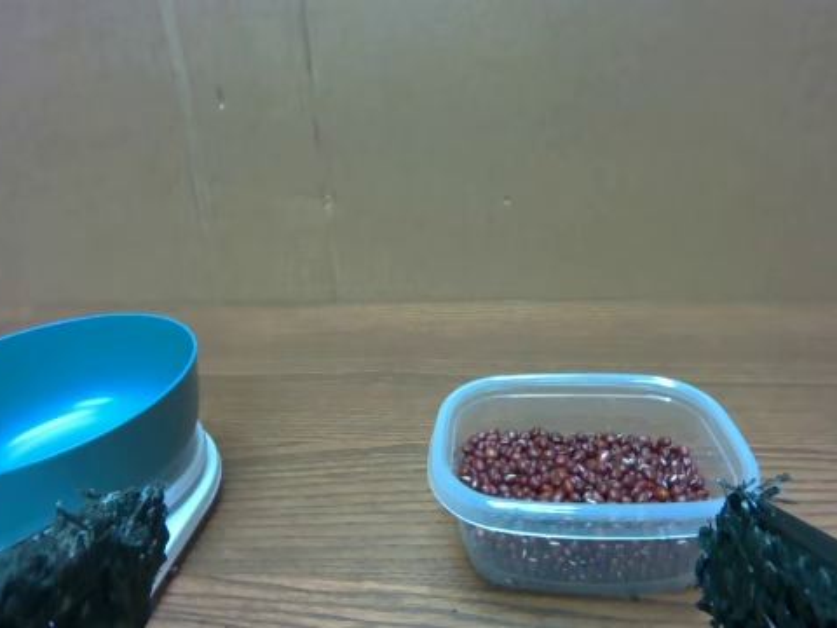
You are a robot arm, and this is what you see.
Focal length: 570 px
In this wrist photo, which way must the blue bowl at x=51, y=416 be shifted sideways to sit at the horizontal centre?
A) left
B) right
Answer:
B
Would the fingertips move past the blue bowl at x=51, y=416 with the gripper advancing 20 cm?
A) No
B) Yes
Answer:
A
